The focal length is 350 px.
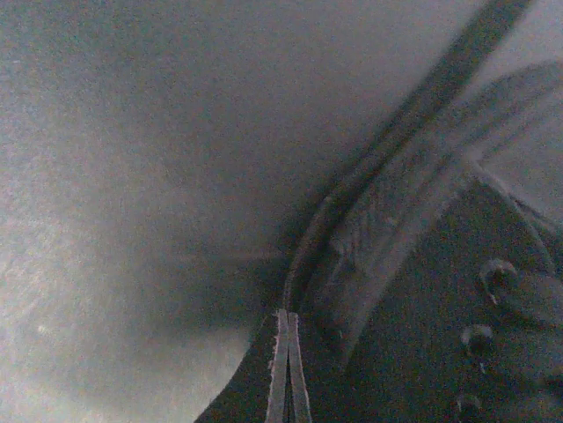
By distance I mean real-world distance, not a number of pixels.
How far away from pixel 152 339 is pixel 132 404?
0.02 m

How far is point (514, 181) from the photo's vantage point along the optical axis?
0.08 metres

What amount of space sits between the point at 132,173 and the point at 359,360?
7.6cm

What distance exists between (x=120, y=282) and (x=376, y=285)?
2.72 inches

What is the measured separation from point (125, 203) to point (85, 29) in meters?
0.04

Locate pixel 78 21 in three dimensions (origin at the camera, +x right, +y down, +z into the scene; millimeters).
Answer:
(-49, -47, 83)

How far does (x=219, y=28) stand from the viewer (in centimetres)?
9.2

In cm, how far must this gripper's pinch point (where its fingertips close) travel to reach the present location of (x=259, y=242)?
2.7

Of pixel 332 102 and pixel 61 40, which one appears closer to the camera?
pixel 61 40

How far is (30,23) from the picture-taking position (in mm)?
81

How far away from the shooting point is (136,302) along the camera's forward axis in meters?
0.10

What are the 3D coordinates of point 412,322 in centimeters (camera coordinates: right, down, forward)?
(3.2, 2.7, 8.3)

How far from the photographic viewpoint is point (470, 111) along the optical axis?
9.5 cm

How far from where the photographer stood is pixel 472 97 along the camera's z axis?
113mm

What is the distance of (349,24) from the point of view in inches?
3.99

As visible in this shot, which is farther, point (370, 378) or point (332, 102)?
point (332, 102)

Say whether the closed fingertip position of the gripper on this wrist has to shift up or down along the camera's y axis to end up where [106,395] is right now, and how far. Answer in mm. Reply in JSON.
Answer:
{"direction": "down", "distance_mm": 20}

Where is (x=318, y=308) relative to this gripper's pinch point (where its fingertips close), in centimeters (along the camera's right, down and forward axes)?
(0.8, -0.7, 0.0)

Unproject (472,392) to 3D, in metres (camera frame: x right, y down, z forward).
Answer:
(0.045, 0.042, 0.079)

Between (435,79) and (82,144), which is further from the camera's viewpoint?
(435,79)

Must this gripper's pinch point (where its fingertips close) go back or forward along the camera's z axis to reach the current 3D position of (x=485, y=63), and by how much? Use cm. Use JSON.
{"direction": "forward", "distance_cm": 1.9}

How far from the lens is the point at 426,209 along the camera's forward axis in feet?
0.28

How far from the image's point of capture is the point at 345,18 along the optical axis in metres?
0.10

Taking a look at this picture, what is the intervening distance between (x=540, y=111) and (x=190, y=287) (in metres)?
0.10

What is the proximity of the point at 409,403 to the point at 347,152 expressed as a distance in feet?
0.23
